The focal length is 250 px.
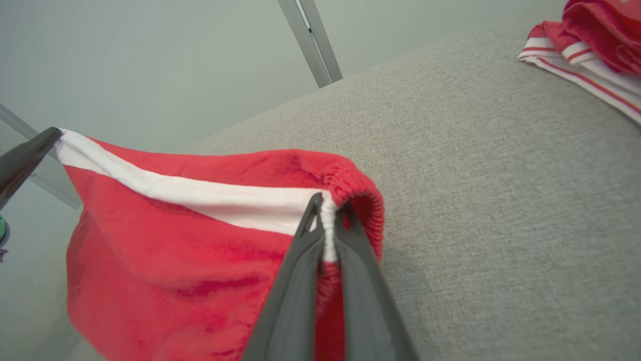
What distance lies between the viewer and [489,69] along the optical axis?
0.721 ft

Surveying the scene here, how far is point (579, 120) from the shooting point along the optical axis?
14.8 cm

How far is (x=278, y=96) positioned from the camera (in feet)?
2.361

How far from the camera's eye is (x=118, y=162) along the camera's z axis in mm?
207

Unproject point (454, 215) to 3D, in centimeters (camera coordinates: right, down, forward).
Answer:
(7.7, 2.1, 14.2)

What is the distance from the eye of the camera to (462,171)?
0.159 metres

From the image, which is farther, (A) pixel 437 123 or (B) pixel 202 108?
(B) pixel 202 108

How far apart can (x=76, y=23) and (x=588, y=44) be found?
974 mm

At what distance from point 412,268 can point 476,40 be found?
0.278 metres

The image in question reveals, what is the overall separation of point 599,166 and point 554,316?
87mm

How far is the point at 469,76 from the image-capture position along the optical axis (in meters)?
0.225

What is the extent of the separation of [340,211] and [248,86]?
705mm

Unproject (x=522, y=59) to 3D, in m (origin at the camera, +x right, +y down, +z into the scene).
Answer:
(0.174, -0.104, 0.208)

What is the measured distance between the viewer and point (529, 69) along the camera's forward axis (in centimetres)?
19.9

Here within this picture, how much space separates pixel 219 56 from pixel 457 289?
2.410ft

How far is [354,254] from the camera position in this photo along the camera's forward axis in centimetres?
7.1

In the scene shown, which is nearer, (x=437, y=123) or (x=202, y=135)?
(x=437, y=123)

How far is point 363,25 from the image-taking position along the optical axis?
1.958 ft

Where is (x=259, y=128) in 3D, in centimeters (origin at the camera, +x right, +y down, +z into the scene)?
(-8.7, -7.4, 34.9)

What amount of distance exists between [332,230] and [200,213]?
0.121 meters

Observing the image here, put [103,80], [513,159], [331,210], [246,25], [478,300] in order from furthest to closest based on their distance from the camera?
[103,80], [246,25], [513,159], [478,300], [331,210]

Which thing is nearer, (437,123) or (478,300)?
(478,300)

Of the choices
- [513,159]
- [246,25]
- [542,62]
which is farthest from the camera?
[246,25]
